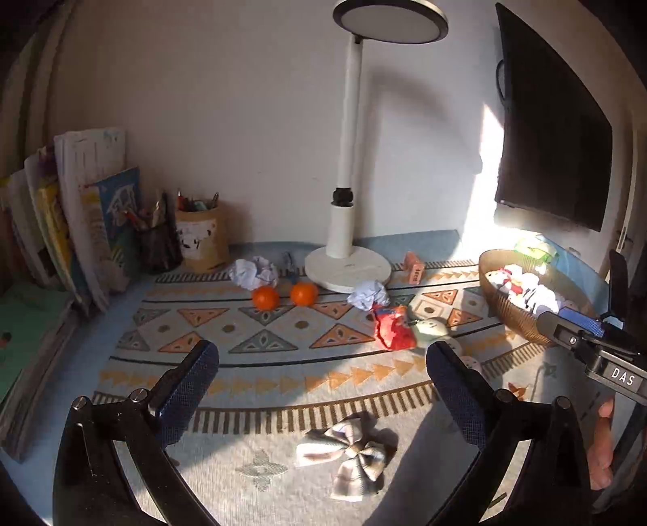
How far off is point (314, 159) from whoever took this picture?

Roughly 448 millimeters.

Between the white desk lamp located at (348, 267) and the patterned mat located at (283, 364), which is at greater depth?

The white desk lamp.

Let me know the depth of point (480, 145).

Roughly 469 millimeters.

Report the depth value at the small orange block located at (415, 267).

Roughly 414 millimeters.

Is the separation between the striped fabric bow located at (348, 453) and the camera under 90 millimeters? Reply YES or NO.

NO.

